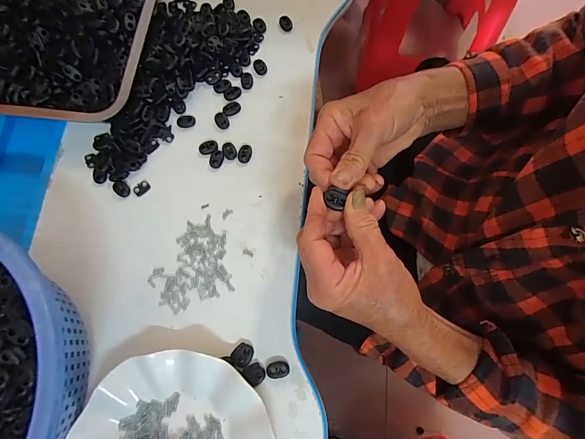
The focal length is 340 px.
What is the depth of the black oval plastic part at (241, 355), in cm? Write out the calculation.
Edge pixels: (249, 344), (235, 366)
Actual span ≈ 2.6 cm
Span in the image = √((249 − 235)² + (366 − 344)²) = 26 px
Distance = focal length × actual span ÷ span in the image = 340 × 2.6 ÷ 26 = 34.0 cm
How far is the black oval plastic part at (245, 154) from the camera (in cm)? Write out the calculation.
Edge pixels: (245, 144), (245, 163)
Actual span ≈ 2.2 cm
Span in the image = 163 − 144 = 19 px
Distance = focal length × actual span ÷ span in the image = 340 × 2.2 ÷ 19 = 39.4 cm
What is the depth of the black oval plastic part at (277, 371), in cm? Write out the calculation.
Edge pixels: (266, 369), (289, 369)
Actual span ≈ 2.3 cm
Span in the image = 289 − 266 = 23 px
Distance = focal length × actual span ÷ span in the image = 340 × 2.3 ÷ 23 = 34.0 cm
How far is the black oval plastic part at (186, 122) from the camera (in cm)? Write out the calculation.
Edge pixels: (176, 121), (195, 121)
Actual span ≈ 2.2 cm
Span in the image = 195 − 176 = 19 px
Distance = focal length × actual span ÷ span in the image = 340 × 2.2 ÷ 19 = 39.4 cm
